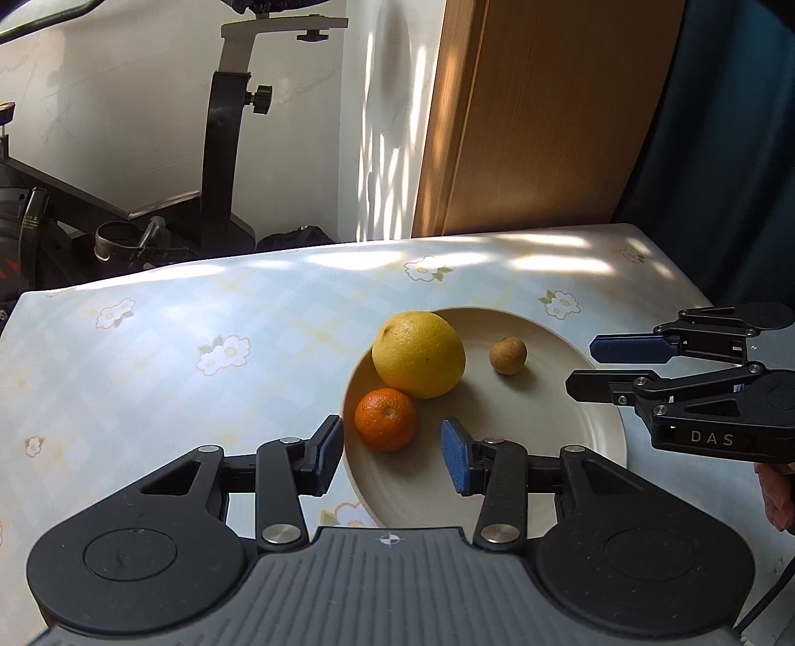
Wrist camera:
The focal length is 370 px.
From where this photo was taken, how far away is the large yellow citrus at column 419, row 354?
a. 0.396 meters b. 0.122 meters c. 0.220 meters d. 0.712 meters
c
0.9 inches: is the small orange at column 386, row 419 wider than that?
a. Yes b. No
a
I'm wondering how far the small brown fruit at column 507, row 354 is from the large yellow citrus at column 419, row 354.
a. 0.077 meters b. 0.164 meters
a
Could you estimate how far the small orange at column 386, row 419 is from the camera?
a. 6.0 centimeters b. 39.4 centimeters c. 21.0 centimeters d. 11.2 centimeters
c
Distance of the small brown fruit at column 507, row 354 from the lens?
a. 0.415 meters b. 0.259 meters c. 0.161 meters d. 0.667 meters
b
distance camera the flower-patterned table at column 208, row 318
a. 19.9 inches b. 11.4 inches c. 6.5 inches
b
